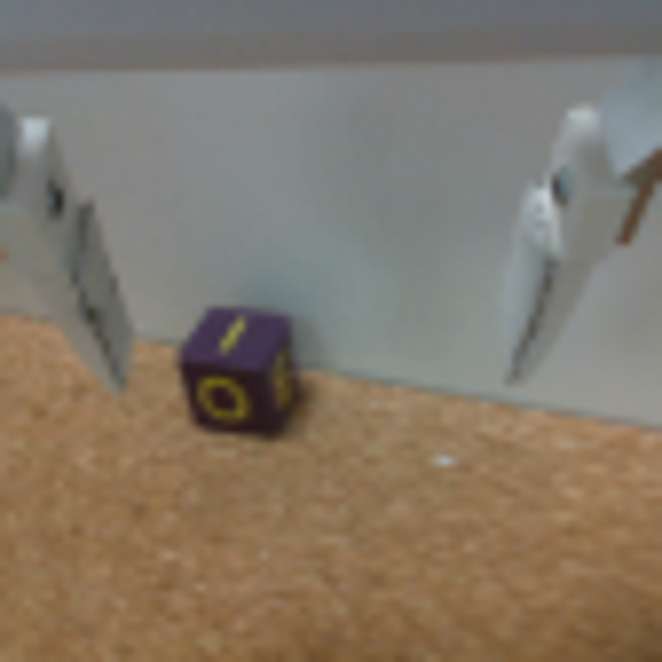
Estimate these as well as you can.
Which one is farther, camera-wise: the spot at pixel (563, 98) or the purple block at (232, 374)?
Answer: the purple block at (232, 374)
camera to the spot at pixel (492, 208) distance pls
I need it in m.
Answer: 0.288 m
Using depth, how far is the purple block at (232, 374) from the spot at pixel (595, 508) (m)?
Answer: 0.138 m
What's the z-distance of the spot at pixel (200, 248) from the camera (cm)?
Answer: 34.0 cm
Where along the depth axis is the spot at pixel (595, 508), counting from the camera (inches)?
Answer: 11.4 in
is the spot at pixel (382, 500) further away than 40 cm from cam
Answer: nope
